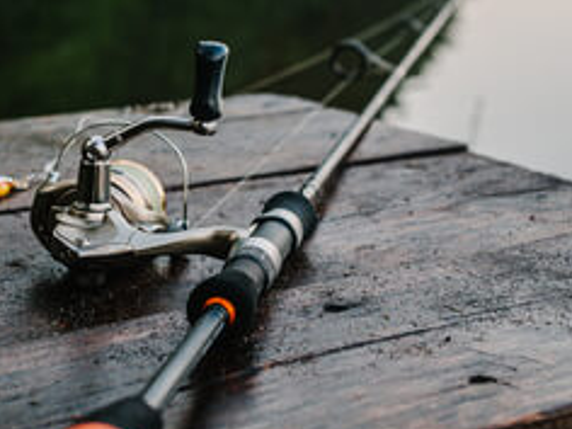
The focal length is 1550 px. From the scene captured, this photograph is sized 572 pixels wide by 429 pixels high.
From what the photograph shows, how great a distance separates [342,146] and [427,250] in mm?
327

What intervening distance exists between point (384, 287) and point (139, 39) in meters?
4.06

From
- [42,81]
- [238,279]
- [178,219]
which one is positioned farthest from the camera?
[42,81]

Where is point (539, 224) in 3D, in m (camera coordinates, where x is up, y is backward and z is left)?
(-0.01, -2.12, -0.35)

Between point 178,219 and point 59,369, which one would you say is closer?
point 59,369

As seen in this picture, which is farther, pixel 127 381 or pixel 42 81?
pixel 42 81

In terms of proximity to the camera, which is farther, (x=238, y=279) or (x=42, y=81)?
(x=42, y=81)

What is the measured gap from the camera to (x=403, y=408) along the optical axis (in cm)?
148

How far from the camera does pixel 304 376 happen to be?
1560 millimetres

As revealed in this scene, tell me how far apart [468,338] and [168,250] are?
1.21ft

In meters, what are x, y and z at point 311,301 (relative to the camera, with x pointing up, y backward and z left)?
(-0.10, -1.79, -0.03)

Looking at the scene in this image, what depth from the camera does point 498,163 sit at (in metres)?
2.43

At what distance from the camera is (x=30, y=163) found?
8.02 feet

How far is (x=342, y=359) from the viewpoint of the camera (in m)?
1.61

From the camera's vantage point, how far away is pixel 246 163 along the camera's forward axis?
2.47 metres

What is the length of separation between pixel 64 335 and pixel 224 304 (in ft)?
0.79

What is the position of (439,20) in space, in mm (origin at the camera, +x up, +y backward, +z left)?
(397, -3149, -315)

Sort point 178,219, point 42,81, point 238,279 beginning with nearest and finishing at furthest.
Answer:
point 238,279, point 178,219, point 42,81

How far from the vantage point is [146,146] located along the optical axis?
251 cm

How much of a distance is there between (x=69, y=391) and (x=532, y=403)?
1.47ft

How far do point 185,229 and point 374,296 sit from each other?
24 centimetres

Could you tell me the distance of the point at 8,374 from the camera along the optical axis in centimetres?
157

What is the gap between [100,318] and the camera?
172cm
